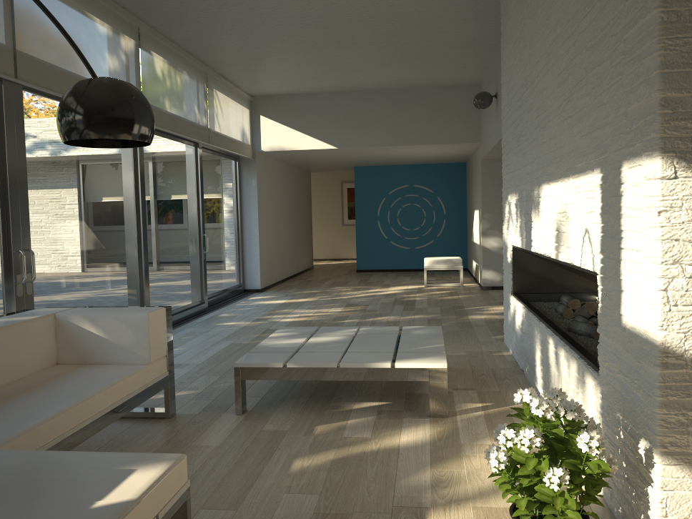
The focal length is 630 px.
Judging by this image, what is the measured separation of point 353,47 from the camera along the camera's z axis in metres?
7.14

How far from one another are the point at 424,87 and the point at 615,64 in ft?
24.5

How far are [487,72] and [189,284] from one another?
184 inches

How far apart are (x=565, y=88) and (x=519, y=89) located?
5.04 ft

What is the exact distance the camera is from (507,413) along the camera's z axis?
3.59m

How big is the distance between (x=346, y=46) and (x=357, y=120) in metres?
2.55

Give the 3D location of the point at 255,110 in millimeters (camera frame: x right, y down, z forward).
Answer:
(-1398, -2304, 9784)

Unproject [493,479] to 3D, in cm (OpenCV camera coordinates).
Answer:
(63, 93, 270)

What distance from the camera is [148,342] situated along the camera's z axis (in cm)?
337

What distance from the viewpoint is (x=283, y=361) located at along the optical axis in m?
3.68

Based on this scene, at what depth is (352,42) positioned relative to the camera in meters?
6.94

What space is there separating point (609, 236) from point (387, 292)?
23.9ft

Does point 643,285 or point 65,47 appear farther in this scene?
point 65,47

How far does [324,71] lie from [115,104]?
675cm

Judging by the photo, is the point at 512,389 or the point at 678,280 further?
the point at 512,389

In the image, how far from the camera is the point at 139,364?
11.1 ft

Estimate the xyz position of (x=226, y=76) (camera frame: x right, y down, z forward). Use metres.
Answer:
(-1.58, -2.43, 8.39)

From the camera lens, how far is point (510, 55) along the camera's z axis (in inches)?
193

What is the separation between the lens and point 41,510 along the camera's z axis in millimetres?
1685

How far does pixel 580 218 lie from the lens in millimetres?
2764

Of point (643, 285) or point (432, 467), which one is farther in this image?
point (432, 467)

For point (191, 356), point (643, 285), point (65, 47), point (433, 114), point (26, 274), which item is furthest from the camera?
point (433, 114)

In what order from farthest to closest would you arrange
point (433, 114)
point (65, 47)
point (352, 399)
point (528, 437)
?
point (433, 114) > point (65, 47) > point (352, 399) > point (528, 437)
